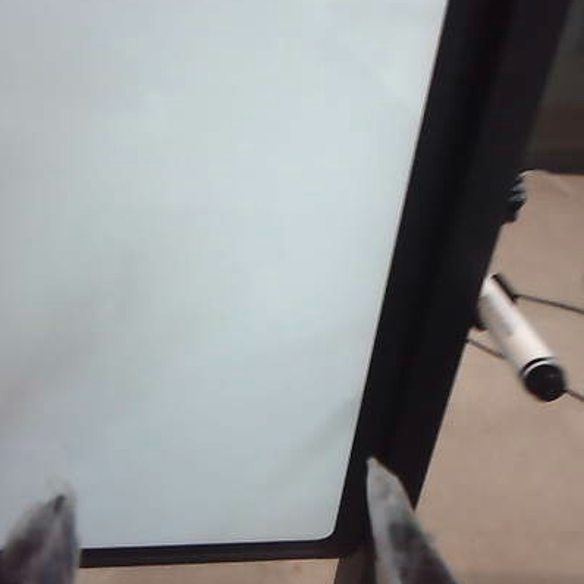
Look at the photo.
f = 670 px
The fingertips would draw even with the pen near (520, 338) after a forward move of 14.0 cm.
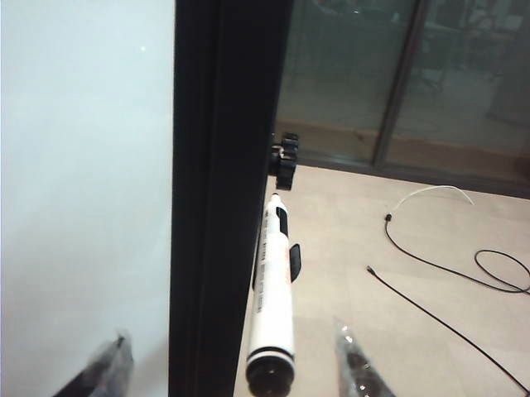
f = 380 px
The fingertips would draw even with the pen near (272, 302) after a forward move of 3.5 cm.
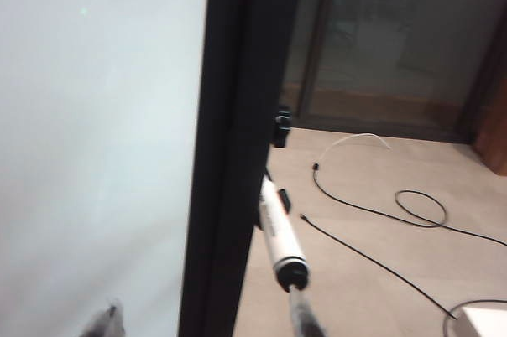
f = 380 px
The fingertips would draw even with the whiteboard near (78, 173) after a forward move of 10.1 cm.
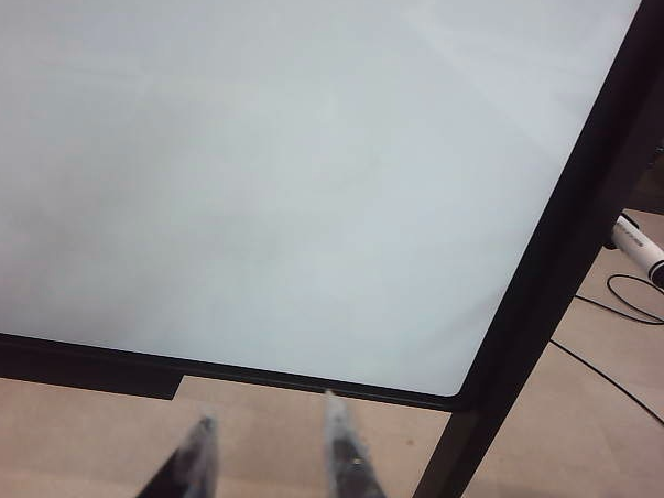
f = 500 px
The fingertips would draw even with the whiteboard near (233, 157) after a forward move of 20.5 cm.
